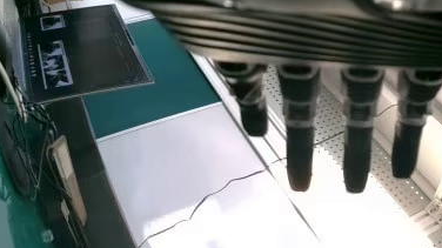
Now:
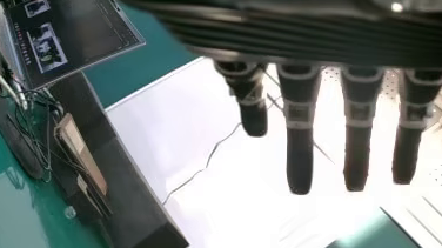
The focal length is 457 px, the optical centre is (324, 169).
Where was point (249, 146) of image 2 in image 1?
[238, 205]
